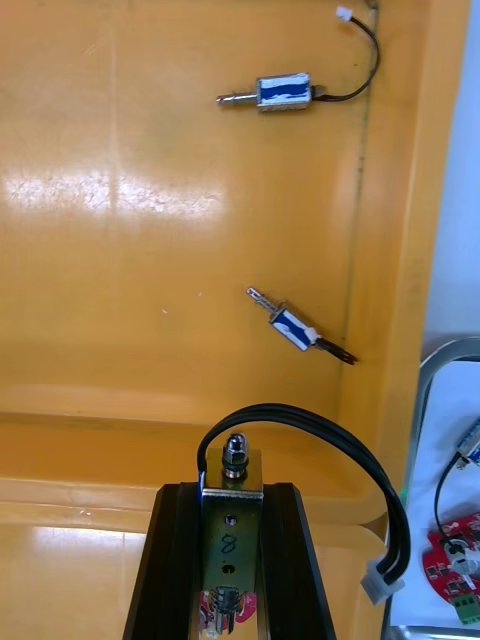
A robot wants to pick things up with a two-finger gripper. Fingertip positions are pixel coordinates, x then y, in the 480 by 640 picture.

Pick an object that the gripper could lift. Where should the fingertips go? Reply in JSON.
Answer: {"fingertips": [[262, 64], [262, 132]]}

